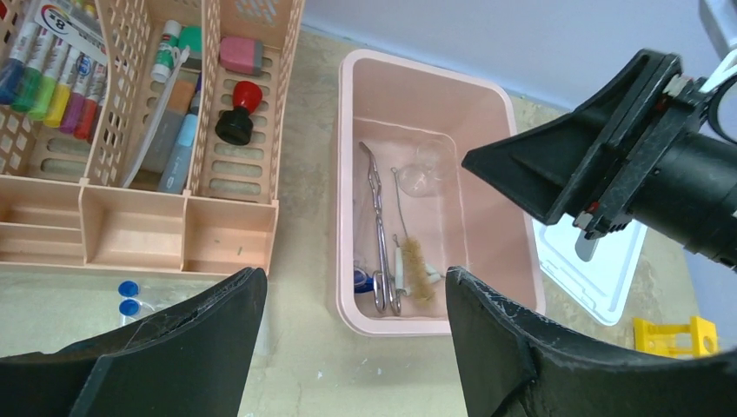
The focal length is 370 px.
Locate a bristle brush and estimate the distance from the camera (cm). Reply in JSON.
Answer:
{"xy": [413, 261], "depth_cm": 48.8}

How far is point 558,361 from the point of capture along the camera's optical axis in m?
0.060

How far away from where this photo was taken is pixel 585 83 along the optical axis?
0.680m

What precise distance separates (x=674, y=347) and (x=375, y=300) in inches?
19.87

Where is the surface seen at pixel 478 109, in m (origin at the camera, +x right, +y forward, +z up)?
(0.133, 0.475, 0.130)

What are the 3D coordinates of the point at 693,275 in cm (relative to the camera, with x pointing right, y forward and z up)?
(60.3, 69.6, -12.0)

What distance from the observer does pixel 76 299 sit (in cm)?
35.7

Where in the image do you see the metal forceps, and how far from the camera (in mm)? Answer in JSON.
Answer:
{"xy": [379, 234], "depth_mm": 486}

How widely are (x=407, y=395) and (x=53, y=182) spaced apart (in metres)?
0.412

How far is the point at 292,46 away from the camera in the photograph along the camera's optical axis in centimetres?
35.9

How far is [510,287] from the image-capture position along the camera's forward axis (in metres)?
0.406

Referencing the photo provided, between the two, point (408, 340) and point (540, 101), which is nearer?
point (408, 340)

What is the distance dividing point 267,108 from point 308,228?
0.563ft

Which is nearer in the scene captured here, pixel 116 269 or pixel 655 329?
pixel 116 269

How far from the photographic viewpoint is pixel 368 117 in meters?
0.491

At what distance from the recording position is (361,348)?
0.439m

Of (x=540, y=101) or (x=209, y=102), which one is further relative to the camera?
(x=540, y=101)

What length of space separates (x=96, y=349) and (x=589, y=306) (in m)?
0.640

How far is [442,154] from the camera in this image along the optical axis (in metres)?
0.548
